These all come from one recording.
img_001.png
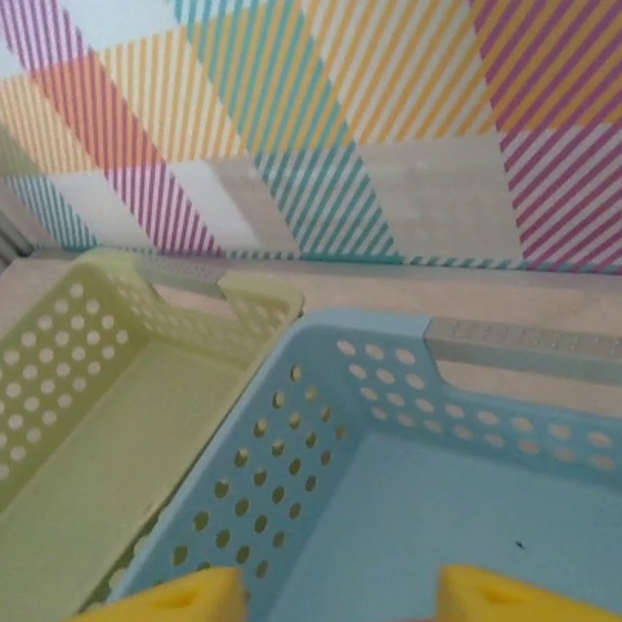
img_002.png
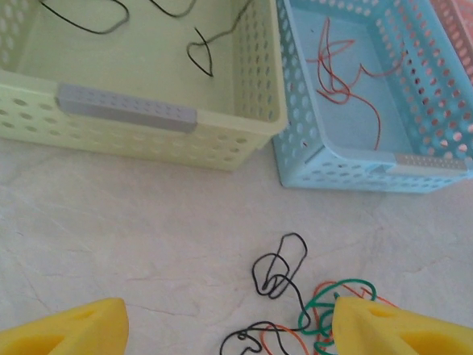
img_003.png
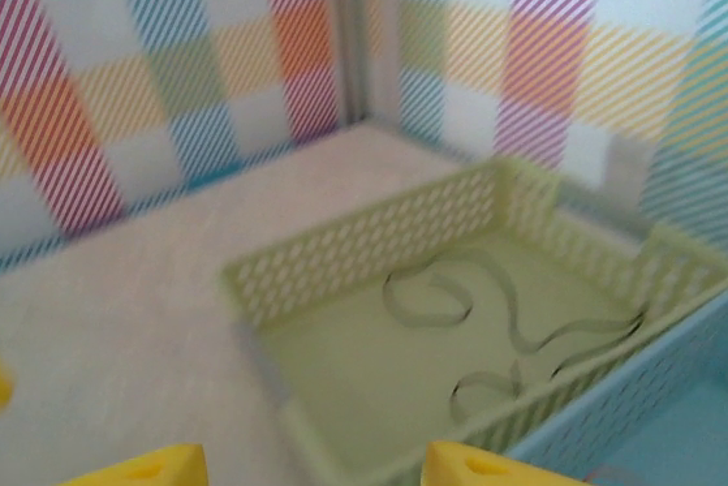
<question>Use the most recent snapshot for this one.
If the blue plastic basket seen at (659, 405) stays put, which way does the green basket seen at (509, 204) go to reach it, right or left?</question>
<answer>right</answer>
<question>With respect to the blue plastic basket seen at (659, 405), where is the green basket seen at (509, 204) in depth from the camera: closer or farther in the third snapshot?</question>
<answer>farther</answer>
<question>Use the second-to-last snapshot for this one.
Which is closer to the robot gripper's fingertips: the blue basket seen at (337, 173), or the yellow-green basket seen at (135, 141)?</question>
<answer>the yellow-green basket</answer>
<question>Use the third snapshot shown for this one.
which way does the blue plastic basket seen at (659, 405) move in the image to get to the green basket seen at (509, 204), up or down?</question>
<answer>up</answer>
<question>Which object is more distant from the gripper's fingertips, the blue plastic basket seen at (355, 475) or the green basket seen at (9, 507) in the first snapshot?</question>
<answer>the green basket</answer>
